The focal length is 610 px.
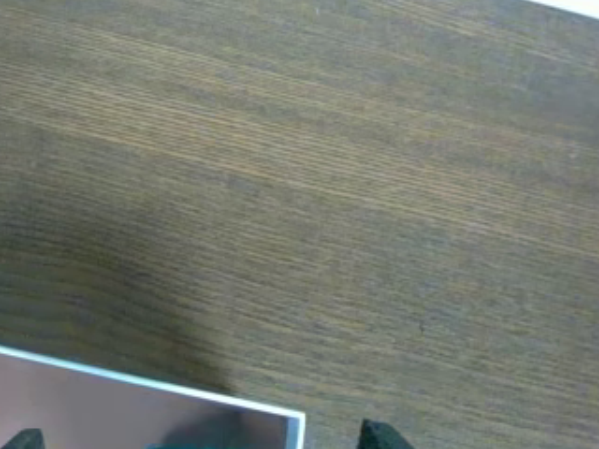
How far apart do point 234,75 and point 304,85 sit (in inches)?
1.45

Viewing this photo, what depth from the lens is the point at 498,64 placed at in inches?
14.36

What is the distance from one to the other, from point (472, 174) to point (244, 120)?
0.402 feet

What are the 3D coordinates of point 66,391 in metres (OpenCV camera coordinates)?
(-0.100, 0.073, 0.248)

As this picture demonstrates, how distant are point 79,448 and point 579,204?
0.922 ft

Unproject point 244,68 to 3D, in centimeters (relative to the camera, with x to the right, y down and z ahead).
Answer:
(-3.0, -8.2, 32.0)

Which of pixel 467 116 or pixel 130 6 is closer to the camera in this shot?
pixel 130 6

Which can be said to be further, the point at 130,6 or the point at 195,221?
the point at 130,6

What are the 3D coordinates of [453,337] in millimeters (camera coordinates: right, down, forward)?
(72, 55, 311)

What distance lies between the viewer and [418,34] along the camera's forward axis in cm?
35.6

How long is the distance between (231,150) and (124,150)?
0.053m

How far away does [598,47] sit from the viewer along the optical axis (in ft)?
1.270

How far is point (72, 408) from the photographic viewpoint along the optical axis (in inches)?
9.75

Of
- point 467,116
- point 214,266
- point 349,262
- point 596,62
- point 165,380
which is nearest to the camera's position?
point 165,380

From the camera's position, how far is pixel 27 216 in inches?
10.46

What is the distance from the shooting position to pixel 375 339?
0.299 metres

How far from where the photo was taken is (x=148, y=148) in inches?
11.50

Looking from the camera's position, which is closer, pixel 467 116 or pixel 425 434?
pixel 425 434

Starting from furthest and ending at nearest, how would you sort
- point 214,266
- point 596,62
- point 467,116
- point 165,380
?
1. point 596,62
2. point 467,116
3. point 214,266
4. point 165,380

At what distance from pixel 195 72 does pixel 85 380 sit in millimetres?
164

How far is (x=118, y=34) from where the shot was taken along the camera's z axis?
0.305 m

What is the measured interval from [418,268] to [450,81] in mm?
108

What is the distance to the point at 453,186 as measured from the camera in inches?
13.16
